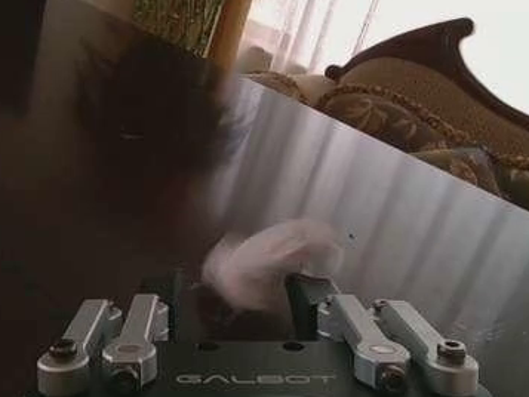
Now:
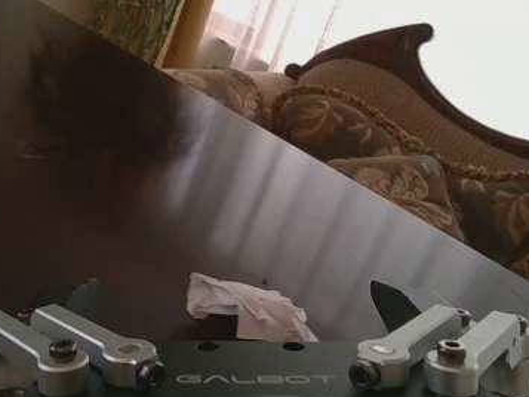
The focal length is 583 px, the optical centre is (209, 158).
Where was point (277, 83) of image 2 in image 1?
[319, 84]
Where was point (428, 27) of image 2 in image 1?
[469, 21]
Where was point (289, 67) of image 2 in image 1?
[329, 69]
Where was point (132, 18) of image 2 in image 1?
[172, 29]
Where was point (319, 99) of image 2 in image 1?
[362, 98]
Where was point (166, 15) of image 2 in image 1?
[205, 24]
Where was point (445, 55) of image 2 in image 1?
[486, 50]
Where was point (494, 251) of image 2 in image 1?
out of view
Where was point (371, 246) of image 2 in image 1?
[438, 212]
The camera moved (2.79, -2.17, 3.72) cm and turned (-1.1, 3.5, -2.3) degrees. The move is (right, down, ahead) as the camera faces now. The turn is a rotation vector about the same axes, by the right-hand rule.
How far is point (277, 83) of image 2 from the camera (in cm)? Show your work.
Match in image 1: (319, 84)
Lens distortion: small
Corrected for the turn = (319, 84) rotated by (1.1, -3.5, 2.3) degrees = (286, 77)
Parallax in x = 286 − 277 = 9 px, too small to triangulate
Depth by eye ≈ 167.4 cm
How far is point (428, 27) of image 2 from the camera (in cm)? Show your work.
Match in image 1: (469, 21)
Lens distortion: small
Corrected for the turn = (469, 21) rotated by (1.1, -3.5, 2.3) degrees = (434, 22)
Parallax in x = 434 − 428 = 6 px, too small to triangulate
Depth by eye ≈ 160.0 cm
